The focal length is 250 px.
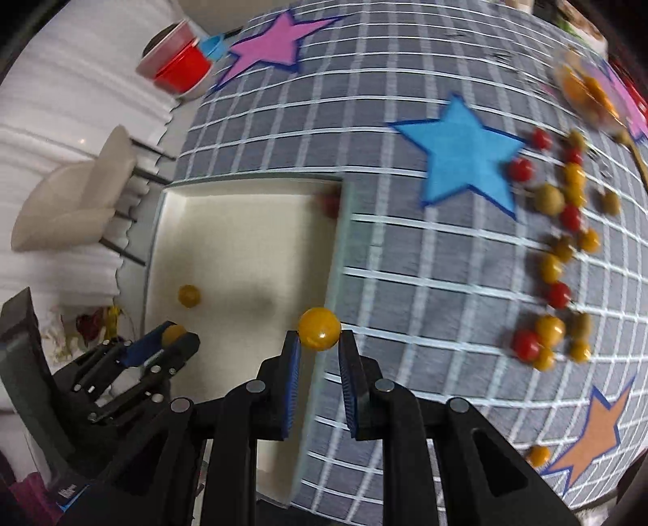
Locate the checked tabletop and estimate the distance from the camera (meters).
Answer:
(406,263), 0.174 meters

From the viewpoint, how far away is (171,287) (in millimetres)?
248

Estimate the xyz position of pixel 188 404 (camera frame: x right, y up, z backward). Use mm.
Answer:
(-41, -41, -64)

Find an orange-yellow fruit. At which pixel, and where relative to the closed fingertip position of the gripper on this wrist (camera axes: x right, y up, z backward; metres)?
(318, 328), offset (-0.001, 0.012, 0.017)

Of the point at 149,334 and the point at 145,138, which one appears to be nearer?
the point at 149,334

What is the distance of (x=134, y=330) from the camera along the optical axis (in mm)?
1109

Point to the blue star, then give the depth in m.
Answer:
(464, 152), 0.161 m

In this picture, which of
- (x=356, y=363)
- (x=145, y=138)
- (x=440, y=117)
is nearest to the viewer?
(x=356, y=363)

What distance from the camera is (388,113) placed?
0.606 ft

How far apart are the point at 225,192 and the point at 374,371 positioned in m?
0.214

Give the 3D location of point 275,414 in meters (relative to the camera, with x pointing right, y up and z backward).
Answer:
(-0.013, -0.043, -0.067)

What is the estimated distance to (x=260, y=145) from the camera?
227mm

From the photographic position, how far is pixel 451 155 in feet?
0.542

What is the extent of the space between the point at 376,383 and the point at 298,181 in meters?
0.153

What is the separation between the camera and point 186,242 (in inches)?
9.65

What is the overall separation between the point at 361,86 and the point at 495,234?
187mm

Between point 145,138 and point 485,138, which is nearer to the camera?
point 485,138

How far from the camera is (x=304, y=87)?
0.216 m

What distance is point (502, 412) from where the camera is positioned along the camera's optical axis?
0.443 feet

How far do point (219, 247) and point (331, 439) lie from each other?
20.5cm
